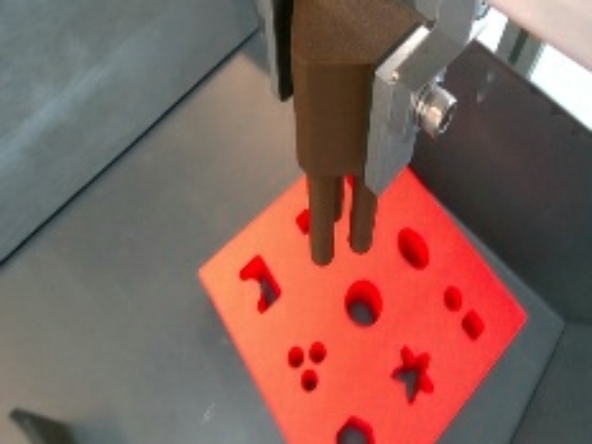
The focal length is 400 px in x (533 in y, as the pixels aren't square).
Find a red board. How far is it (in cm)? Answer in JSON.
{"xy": [361, 363], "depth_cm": 36.5}
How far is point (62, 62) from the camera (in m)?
0.463
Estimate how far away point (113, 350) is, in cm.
41.5
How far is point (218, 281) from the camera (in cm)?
39.3
